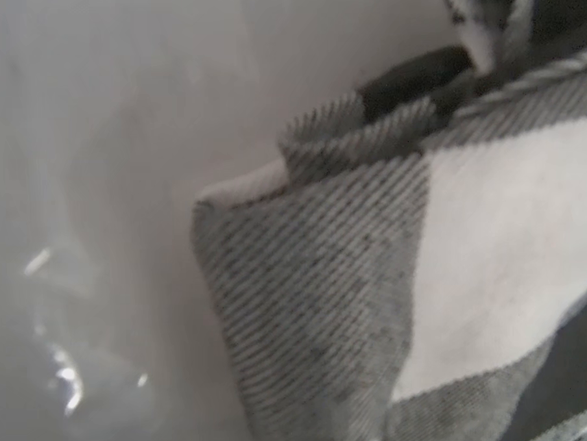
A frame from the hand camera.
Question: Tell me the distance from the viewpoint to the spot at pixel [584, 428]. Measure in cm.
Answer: ~12.5 centimetres

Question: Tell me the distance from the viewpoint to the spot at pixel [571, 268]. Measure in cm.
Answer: ~8.0 centimetres

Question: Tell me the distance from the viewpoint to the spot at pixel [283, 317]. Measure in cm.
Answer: ~6.2 centimetres

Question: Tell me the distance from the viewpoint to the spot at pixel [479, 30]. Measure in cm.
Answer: ~6.3 centimetres

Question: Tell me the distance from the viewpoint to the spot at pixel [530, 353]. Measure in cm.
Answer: ~9.0 centimetres

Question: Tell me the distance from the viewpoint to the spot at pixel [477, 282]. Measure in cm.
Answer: ~7.3 centimetres

